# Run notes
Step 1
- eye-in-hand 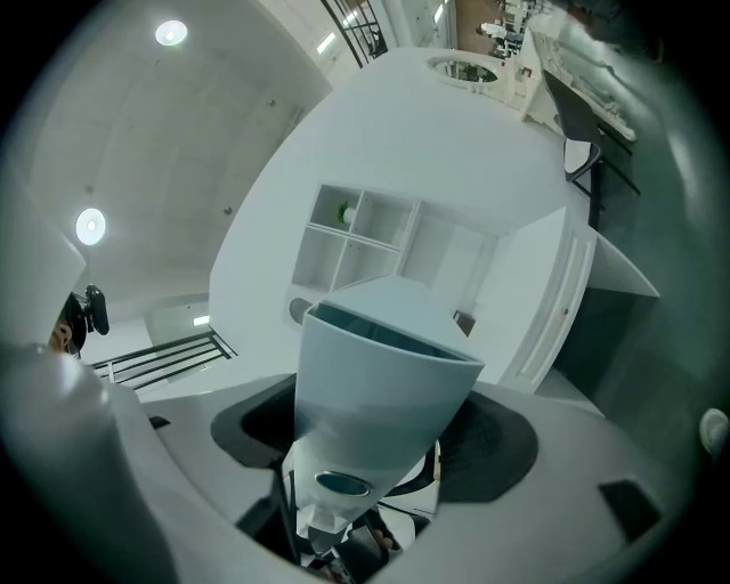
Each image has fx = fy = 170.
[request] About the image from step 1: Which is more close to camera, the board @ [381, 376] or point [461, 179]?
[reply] Looking at the board @ [381, 376] and point [461, 179], what sits nearer the lens is the board @ [381, 376].
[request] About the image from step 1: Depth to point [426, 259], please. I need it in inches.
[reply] The depth at point [426, 259] is 35 inches.
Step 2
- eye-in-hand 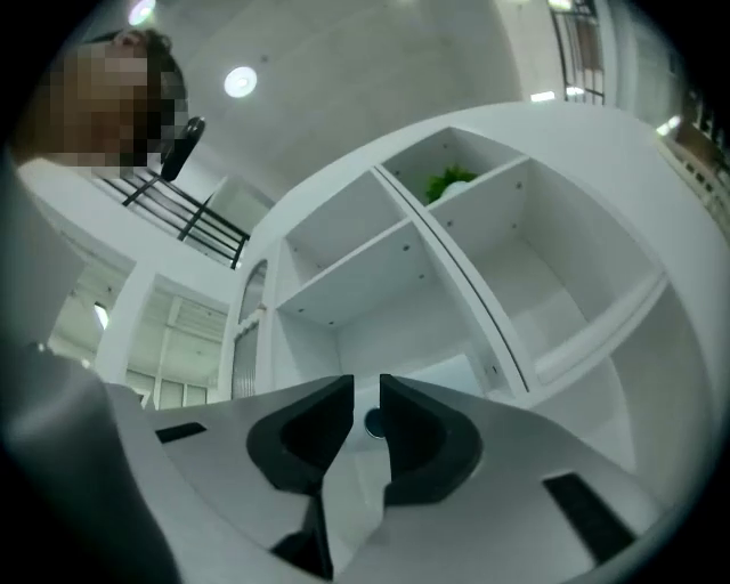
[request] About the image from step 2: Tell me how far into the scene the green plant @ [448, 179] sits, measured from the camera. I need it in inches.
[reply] The green plant @ [448, 179] is at a depth of 13 inches.
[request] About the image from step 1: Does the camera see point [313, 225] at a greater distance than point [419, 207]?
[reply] yes
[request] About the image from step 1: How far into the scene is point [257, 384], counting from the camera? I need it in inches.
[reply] Measured from the camera, point [257, 384] is 3 inches away.
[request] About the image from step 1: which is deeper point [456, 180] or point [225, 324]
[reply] Comparing point [225, 324] and point [456, 180], the more distant object is point [225, 324].
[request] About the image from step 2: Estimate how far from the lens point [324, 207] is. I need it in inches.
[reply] Point [324, 207] sits 20 inches from the camera.
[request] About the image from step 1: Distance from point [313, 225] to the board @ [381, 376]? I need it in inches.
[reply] The real-world distance between the board @ [381, 376] and point [313, 225] is approximately 38 inches.
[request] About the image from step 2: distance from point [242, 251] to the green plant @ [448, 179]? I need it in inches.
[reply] A string stretched from point [242, 251] to the green plant @ [448, 179] would measure 91 inches.
